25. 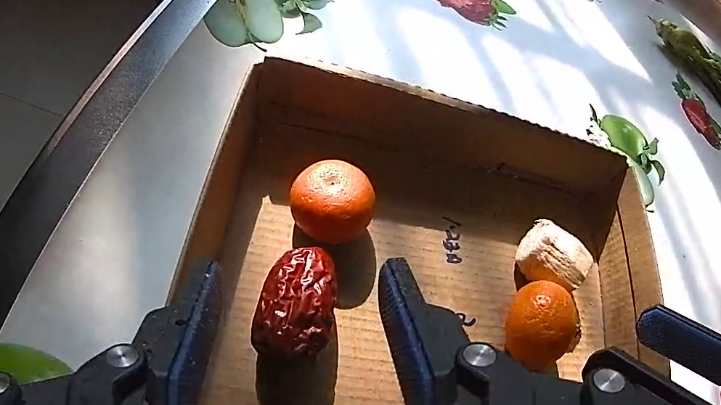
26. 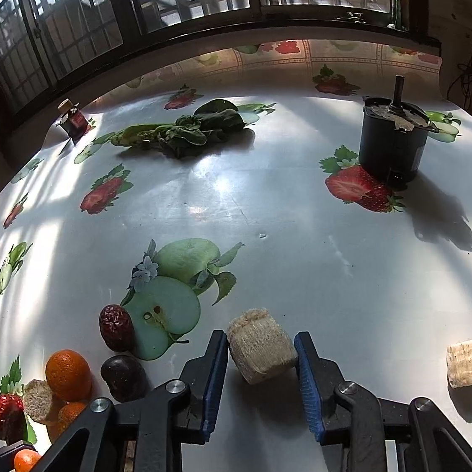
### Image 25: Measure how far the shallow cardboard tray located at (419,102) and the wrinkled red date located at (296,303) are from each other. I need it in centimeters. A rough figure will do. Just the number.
10

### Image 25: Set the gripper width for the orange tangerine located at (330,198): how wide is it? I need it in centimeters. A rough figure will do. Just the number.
3

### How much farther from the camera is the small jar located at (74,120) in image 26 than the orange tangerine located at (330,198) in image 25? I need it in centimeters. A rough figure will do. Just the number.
23

